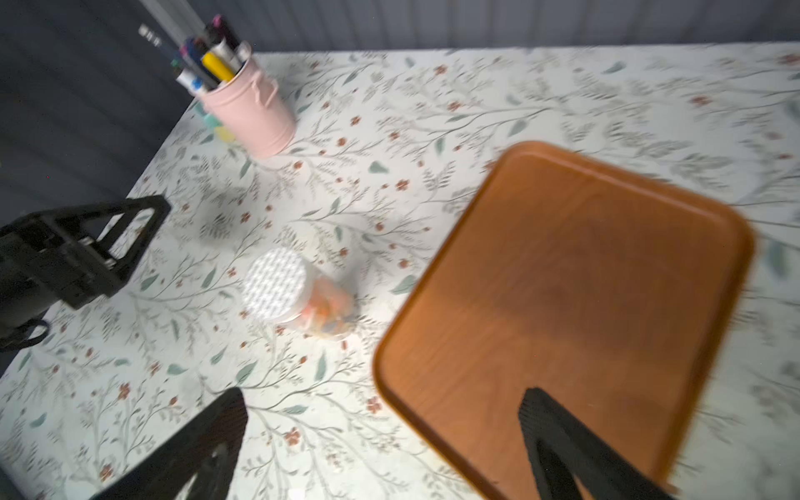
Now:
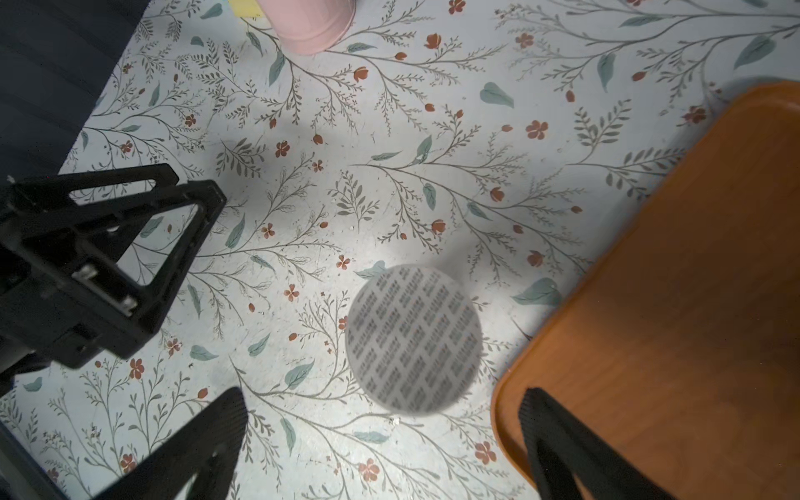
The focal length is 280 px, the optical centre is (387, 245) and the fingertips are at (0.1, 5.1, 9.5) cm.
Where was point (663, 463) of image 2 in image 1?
[486, 386]
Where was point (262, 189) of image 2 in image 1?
[230, 245]
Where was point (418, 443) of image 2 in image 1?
[328, 408]
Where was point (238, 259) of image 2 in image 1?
[209, 295]
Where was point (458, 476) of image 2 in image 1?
[355, 427]
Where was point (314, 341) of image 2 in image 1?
[258, 345]
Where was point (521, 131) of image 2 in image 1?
[393, 187]
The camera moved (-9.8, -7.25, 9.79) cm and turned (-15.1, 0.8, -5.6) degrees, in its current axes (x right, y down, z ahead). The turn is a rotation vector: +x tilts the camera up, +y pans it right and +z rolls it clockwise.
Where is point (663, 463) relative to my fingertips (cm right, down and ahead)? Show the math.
In image 1: (486, 386)
Lens distortion: small
Corrected for the turn = (486, 386) rotated by (15.1, -0.8, 5.6) degrees = (463, 310)
Parallax in x = 463 - 663 = -200 px
Pixels from centre = 463 - 387 = 76 px
Depth = (focal length · move right - pixels from centre · move ahead) / parallax = (280 · (-9.8) - 76 · 9.79) / (-200) = (-2744 - 744.04) / (-200) = -3488.04 / (-200) = 17.4 cm
Right of the camera ≈ 17.2 cm
Down from the camera ≈ 12.6 cm
Offset = (right, down, depth) - fingertips = (17.2, 12.6, 17.4) - (0.1, 5.1, 9.5) = (17.1, 7.5, 7.9) cm
Would closing now pinch that exact spot? no
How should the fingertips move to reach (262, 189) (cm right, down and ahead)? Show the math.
In image 1: (230, 245)
Lens distortion: small
Corrected for the turn = (230, 245) rotated by (15.1, -0.8, 5.6) degrees = (222, 153)
Parallax in x = 222 - 262 = -40 px
Pixels from centre = 222 - 387 = -165 px
Depth = (focal length · move right - pixels from centre · move ahead) / parallax = (280 · (-9.8) - (-165) · 9.79) / (-40) = (-2744 - (-1615.35)) / (-40) = -1128.65 / (-40) = 28.2 cm
Right of the camera ≈ -12.6 cm
Down from the camera ≈ -5.2 cm
Offset = (right, down, depth) - fingertips = (-12.6, -5.2, 28.2) - (0.1, 5.1, 9.5) = (-12.7, -10.3, 18.7) cm
Would closing now pinch that exact spot? no
